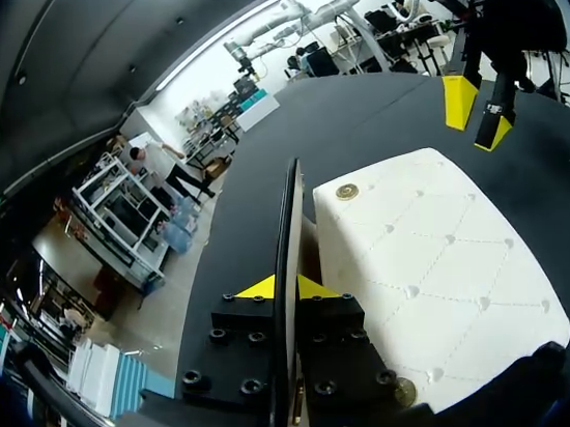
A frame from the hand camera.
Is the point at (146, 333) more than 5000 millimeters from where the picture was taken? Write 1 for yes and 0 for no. 0
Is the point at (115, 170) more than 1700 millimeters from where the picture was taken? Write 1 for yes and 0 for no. 1
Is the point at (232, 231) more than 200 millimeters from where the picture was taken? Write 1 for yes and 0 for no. 1
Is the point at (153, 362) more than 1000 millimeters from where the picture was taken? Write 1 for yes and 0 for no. 1
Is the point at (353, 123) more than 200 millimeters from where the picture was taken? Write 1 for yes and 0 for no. 1
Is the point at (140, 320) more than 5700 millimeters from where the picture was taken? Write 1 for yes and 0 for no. 0
